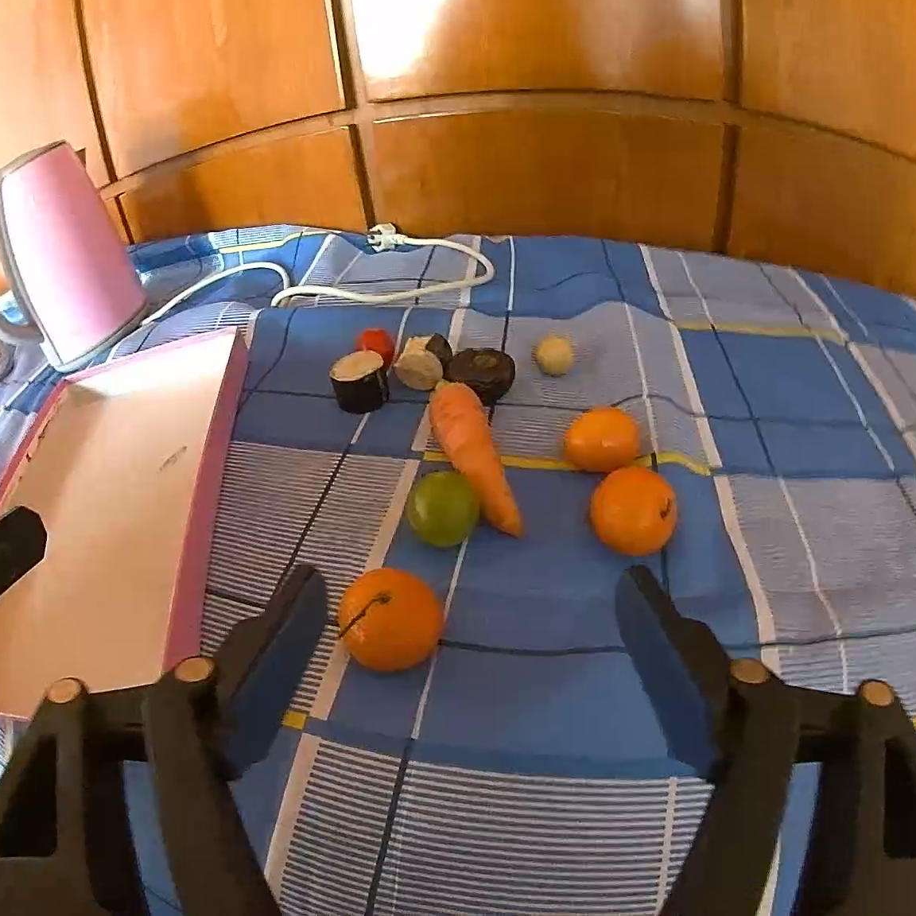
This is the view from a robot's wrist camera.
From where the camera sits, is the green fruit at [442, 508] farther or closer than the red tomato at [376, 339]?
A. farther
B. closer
B.
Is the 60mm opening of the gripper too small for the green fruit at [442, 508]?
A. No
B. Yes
A.
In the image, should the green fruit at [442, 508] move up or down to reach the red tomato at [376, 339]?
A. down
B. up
B.
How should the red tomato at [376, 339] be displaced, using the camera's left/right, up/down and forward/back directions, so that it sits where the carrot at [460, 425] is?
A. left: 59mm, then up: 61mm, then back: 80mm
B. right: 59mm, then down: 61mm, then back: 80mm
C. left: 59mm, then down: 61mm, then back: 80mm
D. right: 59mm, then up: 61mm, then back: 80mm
B.
